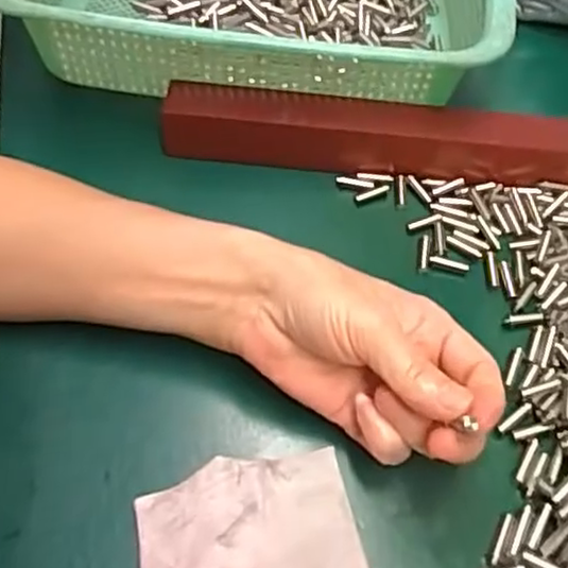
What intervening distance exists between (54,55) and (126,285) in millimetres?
154

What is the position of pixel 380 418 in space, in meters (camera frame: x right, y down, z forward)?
(0.041, 0.053, 0.304)

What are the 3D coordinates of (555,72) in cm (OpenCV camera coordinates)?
(20.0, -15.4, 49.0)

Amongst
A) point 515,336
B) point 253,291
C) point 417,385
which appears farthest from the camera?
point 515,336

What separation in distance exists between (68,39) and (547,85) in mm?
329

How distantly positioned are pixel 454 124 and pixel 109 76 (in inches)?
7.76

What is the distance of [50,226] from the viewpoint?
0.326 metres

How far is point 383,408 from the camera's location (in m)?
0.301

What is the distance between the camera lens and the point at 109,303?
33.2 centimetres

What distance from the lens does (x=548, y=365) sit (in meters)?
0.351

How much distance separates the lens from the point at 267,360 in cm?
31.8

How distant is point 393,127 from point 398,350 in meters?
0.147

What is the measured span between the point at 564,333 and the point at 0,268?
0.267m

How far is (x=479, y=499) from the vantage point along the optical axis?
0.330 m

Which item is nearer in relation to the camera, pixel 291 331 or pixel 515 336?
pixel 291 331

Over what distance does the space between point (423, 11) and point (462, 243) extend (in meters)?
0.190

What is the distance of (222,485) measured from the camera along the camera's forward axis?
322 millimetres

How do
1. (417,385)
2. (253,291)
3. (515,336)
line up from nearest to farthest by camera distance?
(417,385) → (253,291) → (515,336)

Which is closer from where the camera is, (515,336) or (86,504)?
(86,504)

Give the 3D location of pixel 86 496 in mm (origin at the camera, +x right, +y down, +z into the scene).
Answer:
(-78, 82, 324)

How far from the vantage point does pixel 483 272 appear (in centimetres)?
38.0

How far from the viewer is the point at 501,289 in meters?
0.373

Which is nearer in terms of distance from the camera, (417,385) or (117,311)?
(417,385)
